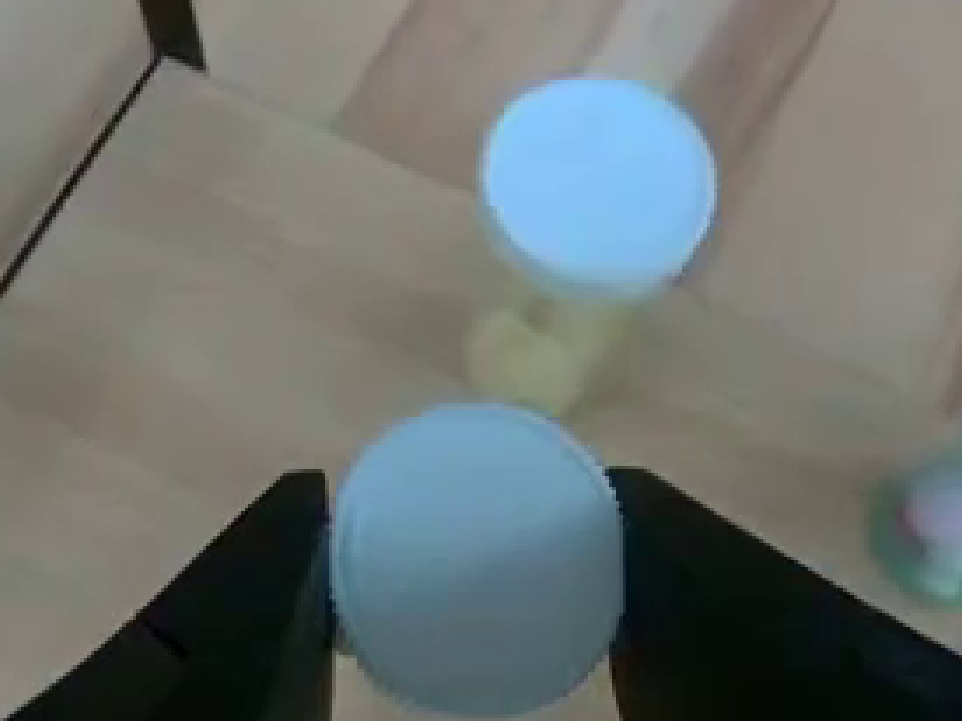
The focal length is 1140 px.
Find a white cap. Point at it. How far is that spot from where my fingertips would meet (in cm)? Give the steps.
Where the fingertips would meet: at (490, 531), depth ≈ 10.9 cm
White cap: at (474, 519), depth ≈ 9.4 cm
Forward = object depth - fingertip depth = 9.4 - 10.9 = -1.5 cm
Right of the fingertips ≈ -0.3 cm
Down from the fingertips ≈ -0.3 cm
Straight-line distance = √(forward² + right² + down²) = √((-1.5)² + (-0.3)² + (-0.3)²) = 1.6 cm
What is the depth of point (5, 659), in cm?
20.5
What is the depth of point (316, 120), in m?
0.25
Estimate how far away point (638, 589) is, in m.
0.09
